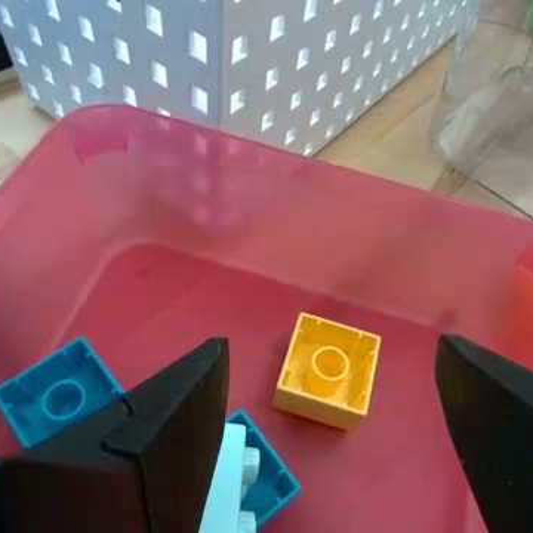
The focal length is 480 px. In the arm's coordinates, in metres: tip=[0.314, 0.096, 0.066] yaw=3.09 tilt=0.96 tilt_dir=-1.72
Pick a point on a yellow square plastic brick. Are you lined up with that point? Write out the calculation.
Yellow square plastic brick: at (327, 367)
Where the gripper would land if it went straight down: (290, 449)
Offset right in the picture ~ 0.011 m
Offset up in the picture ~ 0.024 m
Picture right, in the arm's axes = (cos(yaw), sin(yaw)) = (cos(3.09), sin(3.09)) = (-0.999, 0.052)
Picture up, in the arm's axes = (-sin(yaw), cos(yaw)) = (-0.052, -0.999)
Move = offset right * picture right + offset up * picture up = 0.011 * (-0.999, 0.052) + 0.024 * (-0.052, -0.999) = (-0.012, -0.023) m
Goal = tip + move = (0.314, 0.096) + (-0.012, -0.023) = (0.302, 0.073) m
Length of the move = sqrt((-0.012)**2 + (-0.023)**2) = 0.026 m
Lined up (within 0.02 m)? 0.026 >= 0.02, so no
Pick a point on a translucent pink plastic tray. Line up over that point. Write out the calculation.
Translucent pink plastic tray: at (465, 282)
Where the gripper would land if it went straight down: (290, 449)
Offset right in the picture ~ 0.066 m
Offset up in the picture ~ 0.059 m
Picture right, in the arm's axes = (cos(yaw), sin(yaw)) = (cos(3.09), sin(3.09)) = (-0.999, 0.052)
Picture up, in the arm's axes = (-sin(yaw), cos(yaw)) = (-0.052, -0.999)
Move = offset right * picture right + offset up * picture up = 0.066 * (-0.999, 0.052) + 0.059 * (-0.052, -0.999) = (-0.069, -0.056) m
Goal = tip + move = (0.314, 0.096) + (-0.069, -0.056) = (0.245, 0.040) m
Length of the move = sqrt((-0.069)**2 + (-0.056)**2) = 0.089 m
Lined up to begin with (within 0.02 m)? 0.089 >= 0.02, so no
